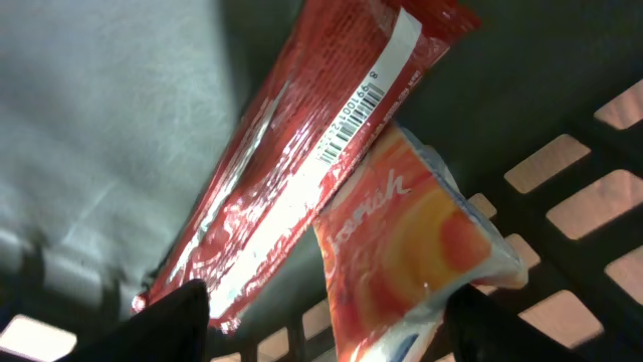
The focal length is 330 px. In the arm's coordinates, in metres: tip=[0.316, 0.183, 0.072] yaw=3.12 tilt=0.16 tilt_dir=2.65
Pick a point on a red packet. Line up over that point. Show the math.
Red packet: at (363, 48)
Going straight down, the gripper lands at: (320, 296)
Gap right in the picture ≈ 0.017 m
Gap up in the picture ≈ 0.062 m
Picture right, in the arm's axes = (cos(yaw), sin(yaw)) = (cos(3.12), sin(3.12)) = (-1.000, 0.022)
Picture up, in the arm's axes = (-sin(yaw), cos(yaw)) = (-0.022, -1.000)
Move = gap right · picture right + gap up · picture up = 0.017 · (-1.000, 0.022) + 0.062 · (-0.022, -1.000) = (-0.018, -0.062) m
New position = tip + move = (0.316, 0.183) + (-0.018, -0.062) = (0.298, 0.121) m
Length of the move = √((-0.018)² + (-0.062)²) = 0.065 m
Lined up before moving (within 0.02 m)? 0.065 ≥ 0.02, so no
